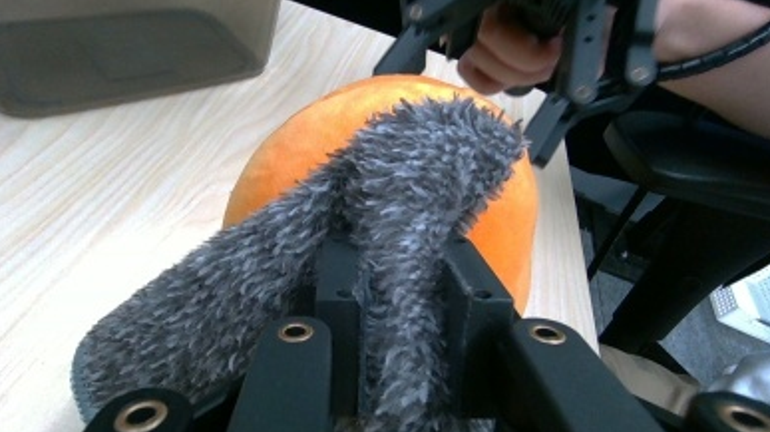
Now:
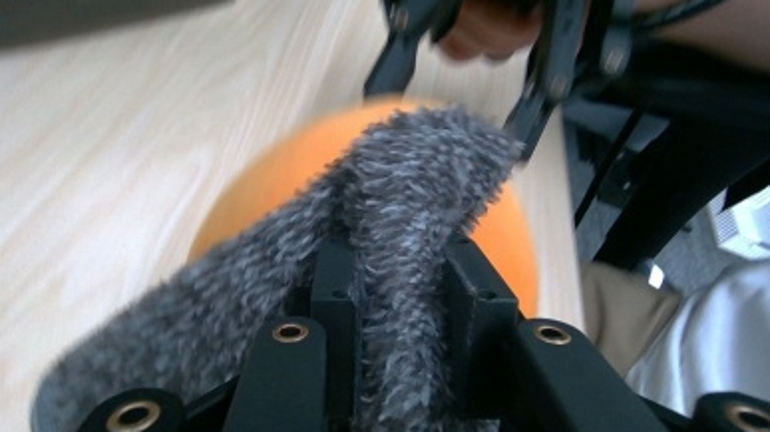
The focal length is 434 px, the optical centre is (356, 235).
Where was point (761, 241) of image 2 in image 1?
[760, 318]
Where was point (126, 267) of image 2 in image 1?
hidden
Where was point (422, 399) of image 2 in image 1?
moved
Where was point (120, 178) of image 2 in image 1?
[140, 248]
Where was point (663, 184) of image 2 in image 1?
[673, 265]
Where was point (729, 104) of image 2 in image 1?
[740, 195]
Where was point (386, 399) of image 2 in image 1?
moved
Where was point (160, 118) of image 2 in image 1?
[184, 187]
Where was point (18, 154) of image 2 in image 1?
[39, 219]
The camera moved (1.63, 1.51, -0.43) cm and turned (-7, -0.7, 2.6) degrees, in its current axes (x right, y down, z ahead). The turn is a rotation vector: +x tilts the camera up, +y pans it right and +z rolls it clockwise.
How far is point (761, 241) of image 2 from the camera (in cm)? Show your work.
Same point in image 1: (760, 318)
Lens distortion: small
Without the rotation = (760, 318) rotated by (7, 0.7, -2.6) degrees = (767, 246)
Parallax in x = 767 - 761 = 6 px, too small to triangulate
Depth by eye ≈ 125.3 cm
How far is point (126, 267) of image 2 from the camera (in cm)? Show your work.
Same point in image 1: hidden, so can't triangulate
Depth by eye ≈ 20.3 cm
